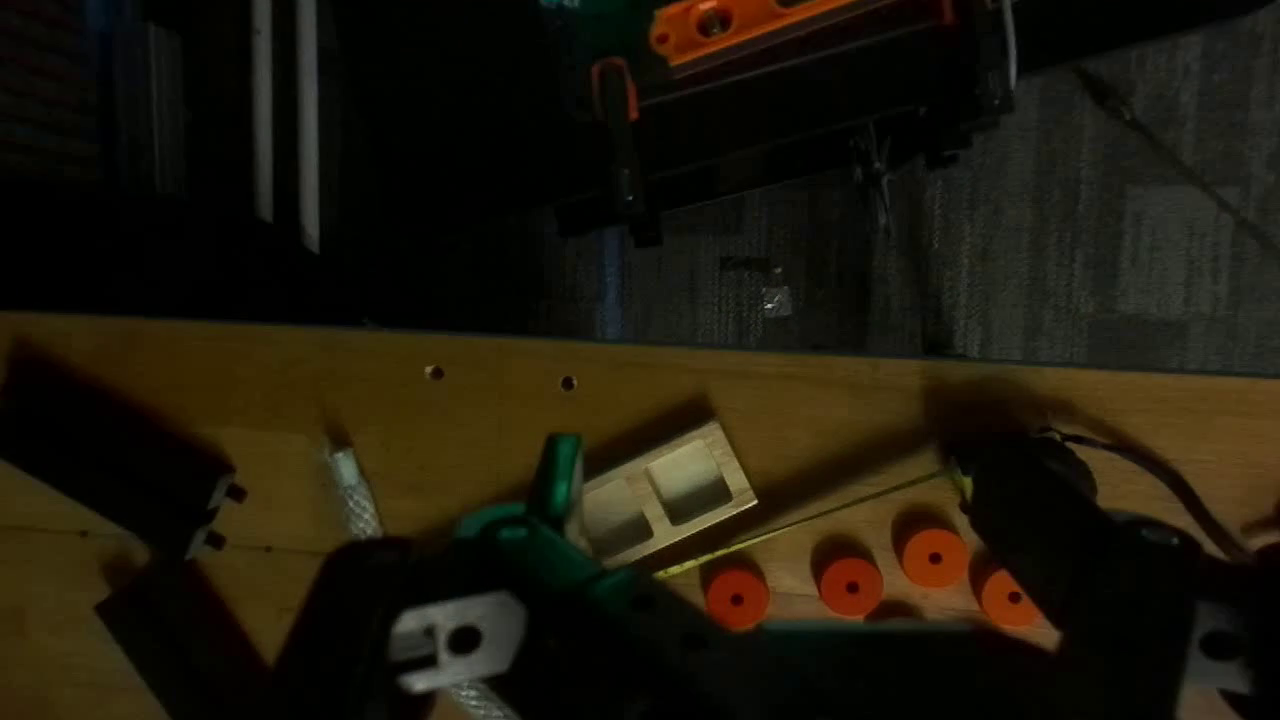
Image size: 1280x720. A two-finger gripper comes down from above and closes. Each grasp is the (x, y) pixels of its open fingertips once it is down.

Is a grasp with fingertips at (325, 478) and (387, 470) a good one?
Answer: Yes

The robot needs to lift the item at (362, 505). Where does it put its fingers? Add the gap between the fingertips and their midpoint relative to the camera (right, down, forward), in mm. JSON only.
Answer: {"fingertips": [[333, 490], [386, 476]], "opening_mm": 37, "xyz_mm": [-177, 74, 456]}

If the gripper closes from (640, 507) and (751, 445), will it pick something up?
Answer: No

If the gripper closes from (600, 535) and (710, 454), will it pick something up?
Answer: No

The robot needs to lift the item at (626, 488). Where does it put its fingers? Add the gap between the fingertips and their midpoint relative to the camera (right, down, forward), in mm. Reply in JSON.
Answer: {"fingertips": [[633, 433], [693, 548]], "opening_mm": 77, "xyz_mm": [12, 75, 434]}

